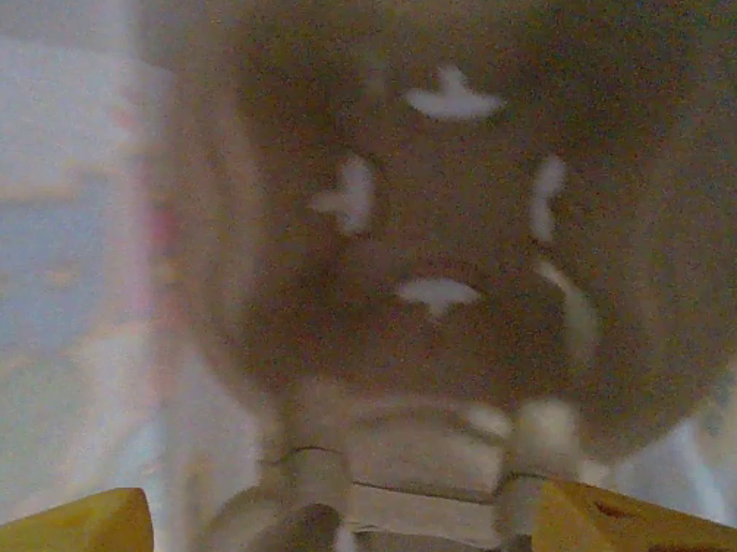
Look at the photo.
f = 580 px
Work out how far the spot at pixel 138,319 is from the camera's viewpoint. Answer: approximately 7.6 inches
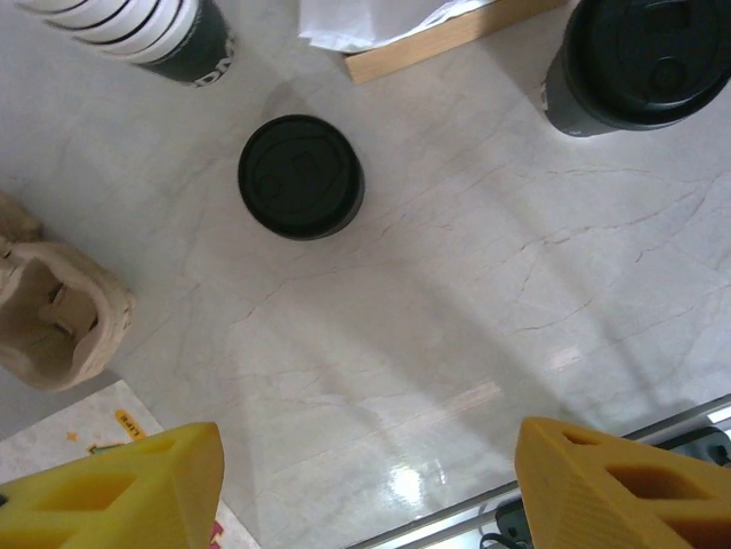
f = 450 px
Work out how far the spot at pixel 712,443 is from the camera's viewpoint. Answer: approximately 14.3 inches
